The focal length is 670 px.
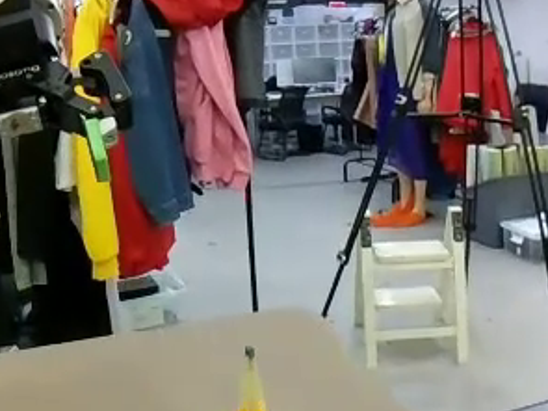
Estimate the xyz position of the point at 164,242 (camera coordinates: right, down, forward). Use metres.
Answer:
(-0.296, 0.099, 1.813)

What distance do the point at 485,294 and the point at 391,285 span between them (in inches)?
23.18

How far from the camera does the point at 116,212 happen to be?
1721 millimetres

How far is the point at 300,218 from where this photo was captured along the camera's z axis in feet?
15.905

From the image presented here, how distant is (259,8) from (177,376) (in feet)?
4.782

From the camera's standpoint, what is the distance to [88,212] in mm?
1661

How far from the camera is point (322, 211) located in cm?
503.8

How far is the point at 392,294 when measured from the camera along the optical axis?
2994 millimetres

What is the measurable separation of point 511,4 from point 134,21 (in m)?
5.235

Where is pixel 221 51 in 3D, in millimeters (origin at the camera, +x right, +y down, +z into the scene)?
(-148, -450, 1933)

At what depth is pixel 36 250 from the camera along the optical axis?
1.786 meters

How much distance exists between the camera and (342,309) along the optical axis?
127.39 inches

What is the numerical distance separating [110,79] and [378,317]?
2671 mm

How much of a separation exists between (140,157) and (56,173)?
224 millimetres

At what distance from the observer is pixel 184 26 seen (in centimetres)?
188.2

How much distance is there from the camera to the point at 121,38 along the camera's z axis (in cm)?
175.2

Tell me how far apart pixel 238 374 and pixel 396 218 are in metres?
3.840

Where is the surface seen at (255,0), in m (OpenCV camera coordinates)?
(-0.051, -0.611, 1.960)
